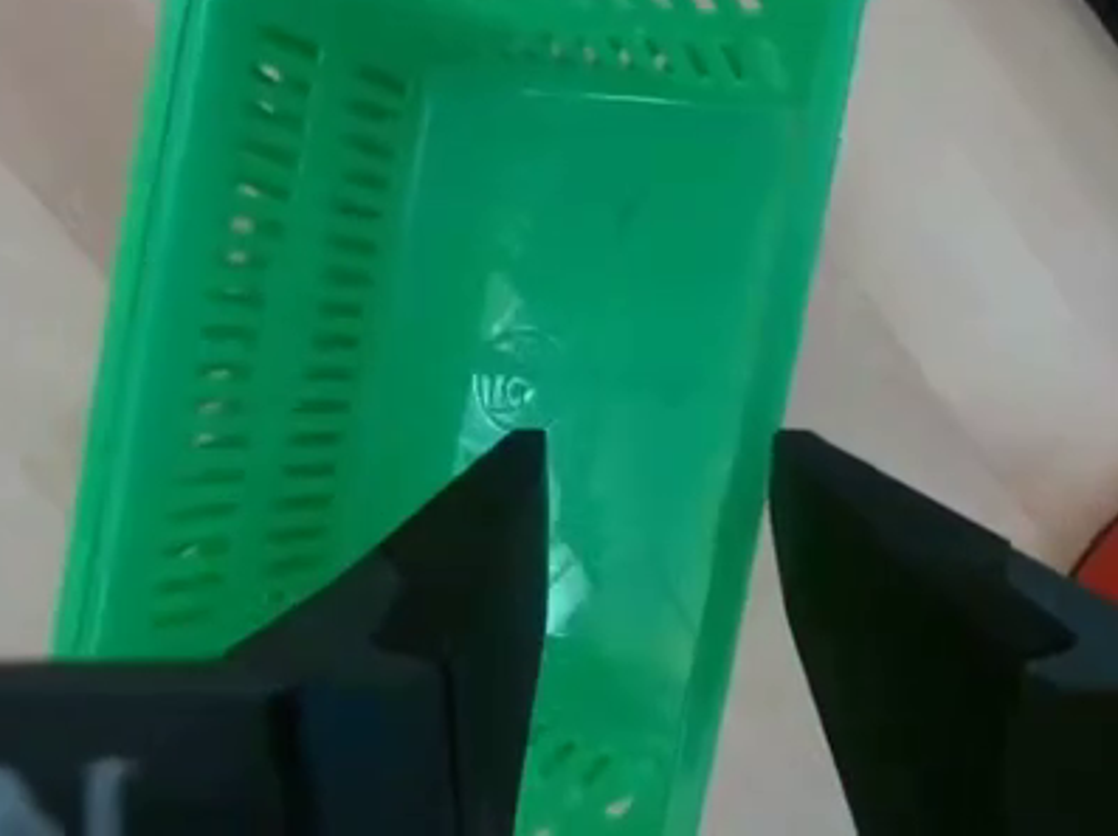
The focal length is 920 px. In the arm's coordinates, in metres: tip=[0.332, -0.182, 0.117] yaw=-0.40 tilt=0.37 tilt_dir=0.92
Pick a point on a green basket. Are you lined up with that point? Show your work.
Green basket: pixel (499, 91)
Where the gripper would land: (576, 418)
Gap right in the picture ≈ -0.015 m
Gap up in the picture ≈ 0.070 m
Picture right, in the arm's axes = (cos(yaw), sin(yaw)) = (cos(-0.40), sin(-0.40)) = (0.921, -0.389)
Picture up, in the arm's axes = (-sin(yaw), cos(yaw)) = (0.389, 0.921)
Move = gap right * picture right + gap up * picture up = -0.015 * (0.921, -0.389) + 0.070 * (0.389, 0.921) = (0.013, 0.070) m
Goal = tip + move = (0.332, -0.182) + (0.013, 0.070) = (0.345, -0.112) m
Distance to move = sqrt(0.013^2 + 0.070^2) = 0.071 m
Lined up (within 0.02 m)? 0.071 >= 0.02, so no
